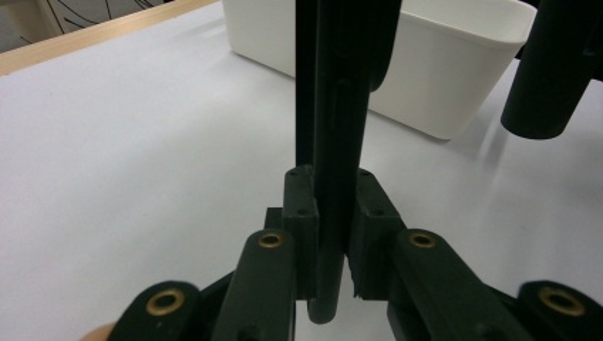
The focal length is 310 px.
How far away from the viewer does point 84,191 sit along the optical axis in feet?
0.689

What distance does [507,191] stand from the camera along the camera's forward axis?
244mm

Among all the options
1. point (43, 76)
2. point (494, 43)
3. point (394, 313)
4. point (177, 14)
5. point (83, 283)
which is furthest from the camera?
point (177, 14)

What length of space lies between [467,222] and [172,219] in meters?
0.203

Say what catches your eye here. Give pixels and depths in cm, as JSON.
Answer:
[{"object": "box", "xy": [443, 64], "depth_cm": 22.8}]

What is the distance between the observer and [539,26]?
120mm

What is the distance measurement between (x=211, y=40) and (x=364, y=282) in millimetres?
375

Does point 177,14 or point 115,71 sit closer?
point 115,71

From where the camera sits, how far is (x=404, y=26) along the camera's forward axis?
22.6 cm

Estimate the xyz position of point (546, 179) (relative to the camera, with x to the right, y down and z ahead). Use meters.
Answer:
(0.205, 0.008, 0.256)

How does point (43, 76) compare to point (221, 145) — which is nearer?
point (221, 145)

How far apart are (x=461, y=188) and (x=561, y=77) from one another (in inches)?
5.23

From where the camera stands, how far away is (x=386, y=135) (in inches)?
10.94

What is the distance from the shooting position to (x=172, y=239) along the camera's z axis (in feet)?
0.627

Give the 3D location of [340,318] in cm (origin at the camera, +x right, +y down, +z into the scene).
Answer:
(2.1, 8.1, 16.7)

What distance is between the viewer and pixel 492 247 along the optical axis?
0.207m

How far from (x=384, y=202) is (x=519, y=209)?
8.12 inches

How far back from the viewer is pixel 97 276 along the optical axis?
17.1 centimetres
